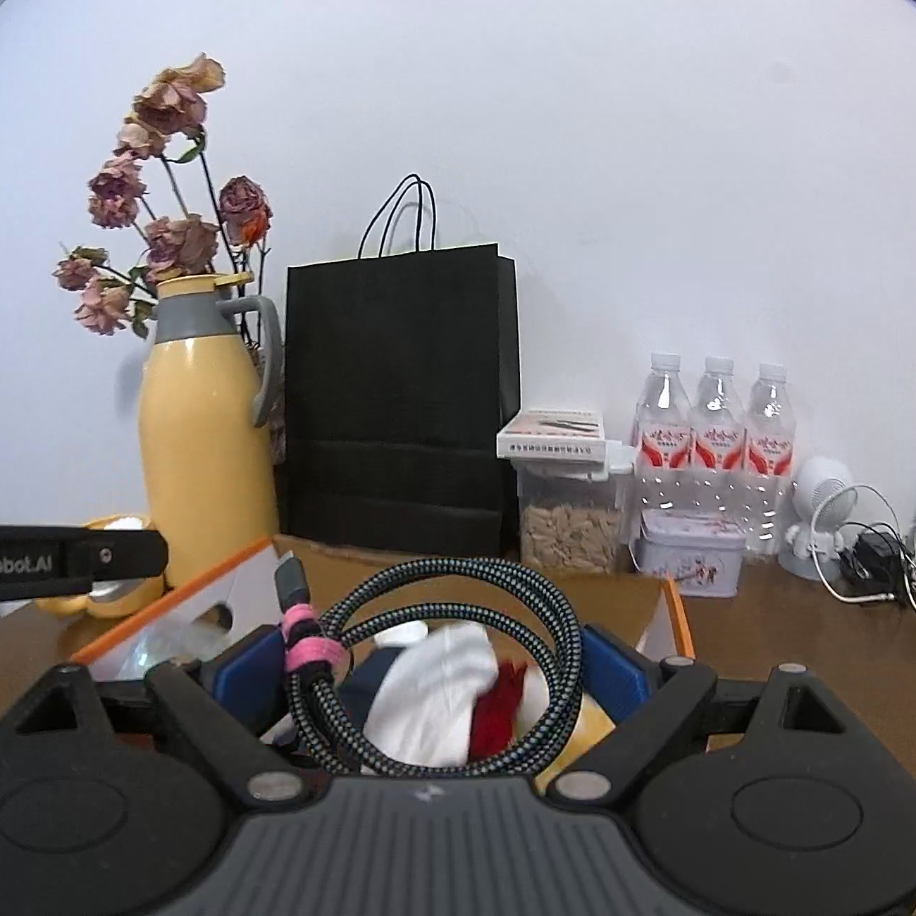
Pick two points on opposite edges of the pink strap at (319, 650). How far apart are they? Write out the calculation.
Real span ≈ 1.5 cm
Endpoints: (285, 657), (342, 646)
Apparent span = sqrt((342 - 285)^2 + (657 - 646)^2) = 58 px
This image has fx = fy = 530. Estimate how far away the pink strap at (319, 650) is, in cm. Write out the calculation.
Distance from the camera = focal length * real span / apparent span = 530 * 1.5 / 58 = 13.7 cm
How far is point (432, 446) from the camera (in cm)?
53.1
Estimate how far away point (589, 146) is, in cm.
48.1
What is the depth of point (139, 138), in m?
0.416
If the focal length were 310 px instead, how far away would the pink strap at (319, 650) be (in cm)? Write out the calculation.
Distance from the camera = focal length * real span / apparent span = 310 * 1.5 / 58 = 8.0 cm
